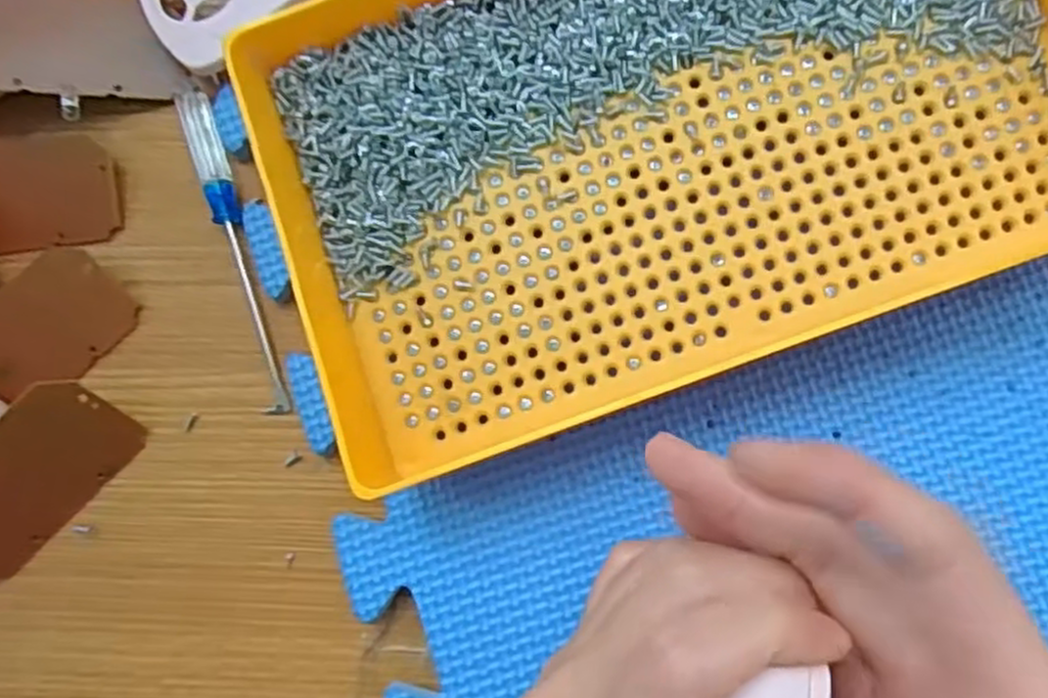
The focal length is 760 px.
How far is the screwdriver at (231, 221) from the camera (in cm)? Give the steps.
Edges: (188, 89), (288, 414)
Actual size across the view ≈ 11.7 cm
Size in the image = sqrt((288 - 188)^2 + (414 - 89)^2) = 340 px
Depth = focal length * actual size / size in the image = 760 * 11.7 / 340 = 26.2 cm
